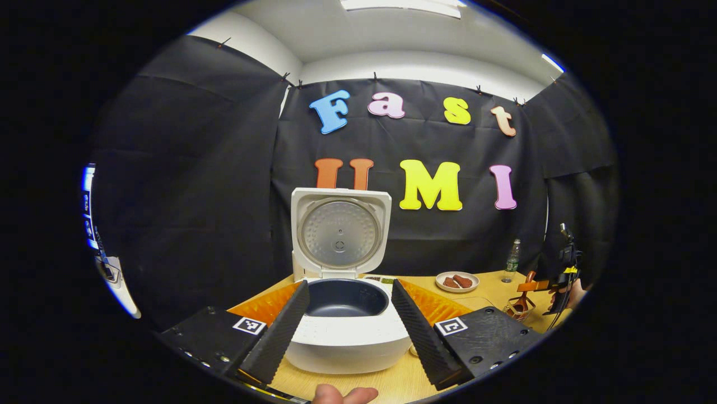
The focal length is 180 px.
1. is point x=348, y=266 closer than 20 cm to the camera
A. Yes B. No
B
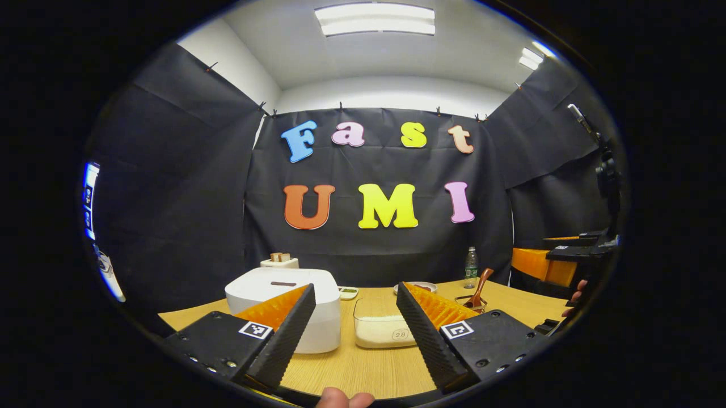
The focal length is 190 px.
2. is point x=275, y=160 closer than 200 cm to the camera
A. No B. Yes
B
